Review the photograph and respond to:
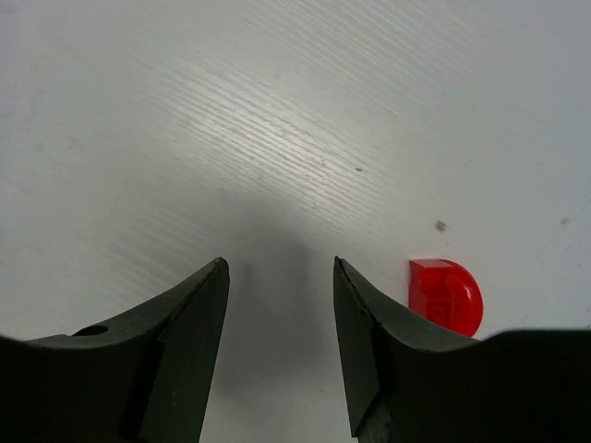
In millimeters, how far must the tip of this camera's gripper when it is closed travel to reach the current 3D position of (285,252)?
46

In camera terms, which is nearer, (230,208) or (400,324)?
(400,324)

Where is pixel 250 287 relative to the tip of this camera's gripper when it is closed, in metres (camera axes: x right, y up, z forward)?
(-0.018, -0.016, 0.046)

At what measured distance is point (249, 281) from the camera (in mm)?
195

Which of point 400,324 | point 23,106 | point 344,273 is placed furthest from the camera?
point 23,106

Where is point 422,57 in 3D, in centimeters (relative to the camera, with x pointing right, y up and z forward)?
(6.7, 9.0, 19.0)

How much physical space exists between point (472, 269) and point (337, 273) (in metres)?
0.108

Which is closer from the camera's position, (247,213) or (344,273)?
(344,273)

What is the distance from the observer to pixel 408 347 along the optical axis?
61 mm

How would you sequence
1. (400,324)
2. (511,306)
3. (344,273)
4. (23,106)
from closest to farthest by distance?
(400,324) → (344,273) → (23,106) → (511,306)

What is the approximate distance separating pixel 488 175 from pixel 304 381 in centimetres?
15.4

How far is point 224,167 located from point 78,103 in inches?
3.13

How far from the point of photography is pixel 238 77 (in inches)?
7.25

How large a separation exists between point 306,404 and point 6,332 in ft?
0.543

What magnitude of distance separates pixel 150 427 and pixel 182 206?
0.130 metres

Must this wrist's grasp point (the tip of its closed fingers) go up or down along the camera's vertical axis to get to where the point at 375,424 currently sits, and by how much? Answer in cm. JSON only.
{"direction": "down", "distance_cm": 2.6}

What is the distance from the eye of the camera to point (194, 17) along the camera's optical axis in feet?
0.589

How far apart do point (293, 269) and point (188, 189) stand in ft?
0.228

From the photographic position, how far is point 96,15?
17.6cm

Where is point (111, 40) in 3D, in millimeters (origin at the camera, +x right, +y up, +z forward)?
(-92, 93, 178)

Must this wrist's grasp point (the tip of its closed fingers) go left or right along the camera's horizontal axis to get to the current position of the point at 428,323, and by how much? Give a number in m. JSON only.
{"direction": "right", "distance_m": 0.037}

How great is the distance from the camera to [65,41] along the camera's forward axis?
0.177 m

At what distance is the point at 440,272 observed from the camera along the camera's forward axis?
0.617 feet

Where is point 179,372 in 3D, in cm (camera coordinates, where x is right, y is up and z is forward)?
(-2.8, -3.5, 8.7)

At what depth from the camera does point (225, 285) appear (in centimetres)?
14.5

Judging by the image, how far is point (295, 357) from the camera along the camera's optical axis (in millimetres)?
202

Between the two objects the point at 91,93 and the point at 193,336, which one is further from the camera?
the point at 91,93
